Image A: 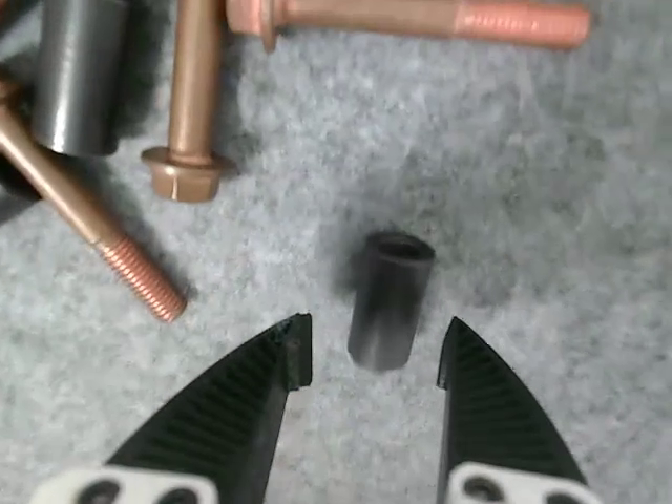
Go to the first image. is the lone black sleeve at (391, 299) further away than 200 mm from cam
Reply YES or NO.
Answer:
NO.
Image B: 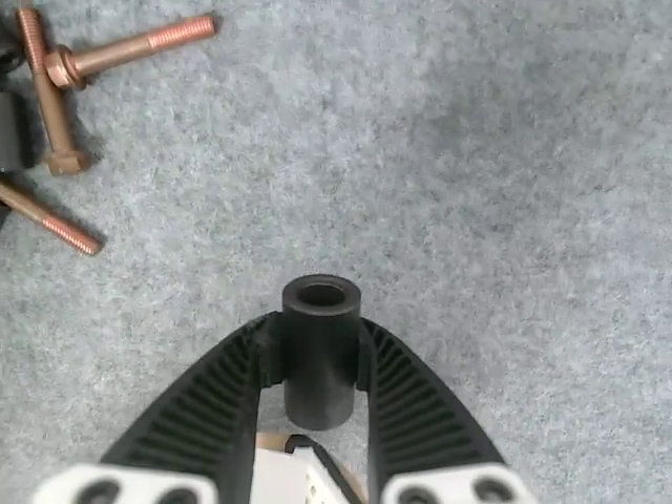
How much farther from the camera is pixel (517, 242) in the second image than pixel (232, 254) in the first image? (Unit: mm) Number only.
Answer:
119
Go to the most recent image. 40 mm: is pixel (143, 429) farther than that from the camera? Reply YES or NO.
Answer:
YES.
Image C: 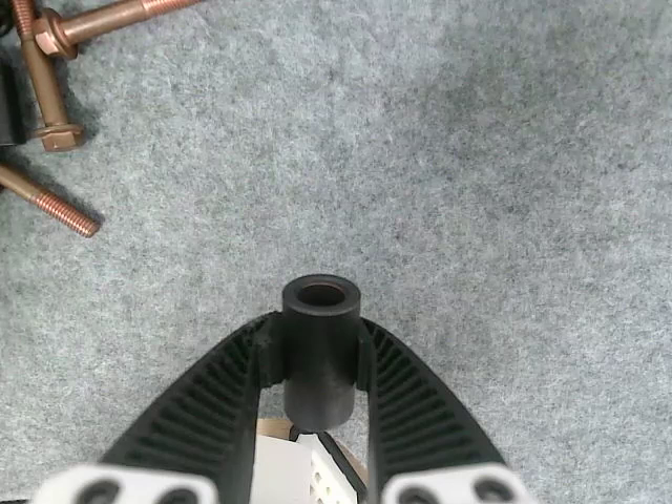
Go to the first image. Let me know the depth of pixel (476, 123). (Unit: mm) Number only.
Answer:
116
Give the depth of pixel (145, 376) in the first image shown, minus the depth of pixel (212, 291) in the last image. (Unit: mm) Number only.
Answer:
-91
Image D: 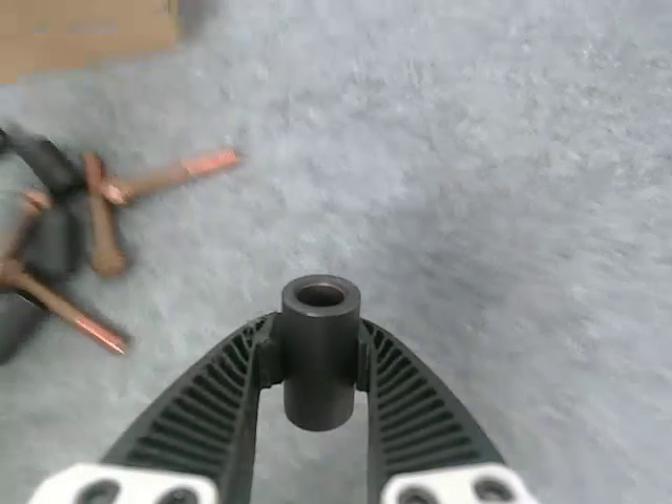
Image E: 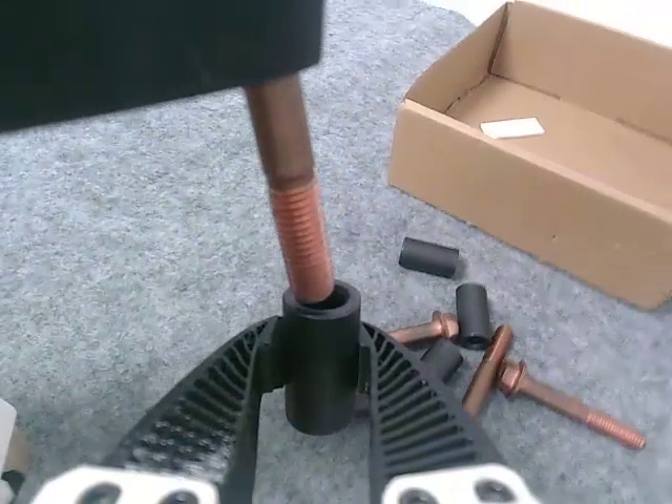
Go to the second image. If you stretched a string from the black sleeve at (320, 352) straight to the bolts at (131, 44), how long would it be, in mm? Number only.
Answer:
174
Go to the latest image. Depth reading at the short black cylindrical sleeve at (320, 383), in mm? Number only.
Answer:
126
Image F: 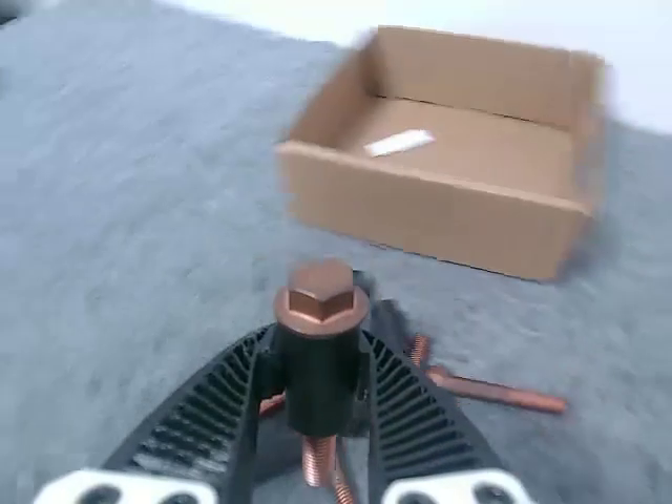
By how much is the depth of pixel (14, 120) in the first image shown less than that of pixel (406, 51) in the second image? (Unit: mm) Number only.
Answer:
121
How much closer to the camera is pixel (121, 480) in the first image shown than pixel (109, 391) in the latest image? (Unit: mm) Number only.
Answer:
198
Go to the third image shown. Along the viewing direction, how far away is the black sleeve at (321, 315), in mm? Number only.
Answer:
115
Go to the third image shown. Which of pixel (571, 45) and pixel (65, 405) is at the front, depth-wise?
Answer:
pixel (571, 45)
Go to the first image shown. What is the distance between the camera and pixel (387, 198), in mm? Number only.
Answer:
125
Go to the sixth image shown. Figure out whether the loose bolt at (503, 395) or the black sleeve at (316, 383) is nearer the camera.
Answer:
black sleeve
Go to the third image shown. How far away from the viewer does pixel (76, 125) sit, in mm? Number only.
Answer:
206
